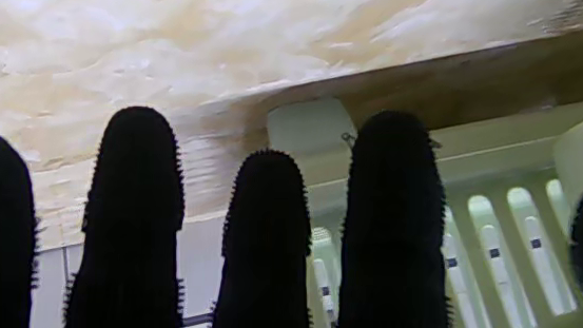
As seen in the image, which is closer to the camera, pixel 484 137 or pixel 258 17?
pixel 258 17

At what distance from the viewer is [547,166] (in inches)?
11.24

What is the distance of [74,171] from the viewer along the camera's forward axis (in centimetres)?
35.3

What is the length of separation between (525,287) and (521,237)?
23 millimetres

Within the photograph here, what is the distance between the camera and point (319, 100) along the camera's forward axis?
321mm

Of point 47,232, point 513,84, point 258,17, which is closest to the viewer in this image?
point 258,17

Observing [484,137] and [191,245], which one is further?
[191,245]

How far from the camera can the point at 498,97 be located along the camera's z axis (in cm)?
39.4

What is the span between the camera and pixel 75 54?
214mm

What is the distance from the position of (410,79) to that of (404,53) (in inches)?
1.67

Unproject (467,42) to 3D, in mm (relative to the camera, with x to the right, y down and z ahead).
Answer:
(86, -60, 290)

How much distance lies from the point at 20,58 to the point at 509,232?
22.7cm

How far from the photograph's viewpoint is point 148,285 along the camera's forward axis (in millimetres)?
93

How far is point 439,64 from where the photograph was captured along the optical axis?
311 millimetres

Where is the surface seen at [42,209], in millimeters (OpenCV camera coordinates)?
(-192, 35, 432)

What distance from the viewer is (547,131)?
0.953 ft

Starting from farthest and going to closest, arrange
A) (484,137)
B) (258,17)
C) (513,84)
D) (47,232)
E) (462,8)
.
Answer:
1. (47,232)
2. (513,84)
3. (484,137)
4. (462,8)
5. (258,17)

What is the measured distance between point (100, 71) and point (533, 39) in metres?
0.216

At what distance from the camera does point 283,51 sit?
0.822 ft

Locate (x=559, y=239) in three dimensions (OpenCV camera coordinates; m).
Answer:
(0.123, 0.035, 0.277)

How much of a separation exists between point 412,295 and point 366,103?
25.6cm

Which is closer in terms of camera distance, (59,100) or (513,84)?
(59,100)

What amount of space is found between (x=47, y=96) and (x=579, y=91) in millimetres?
364
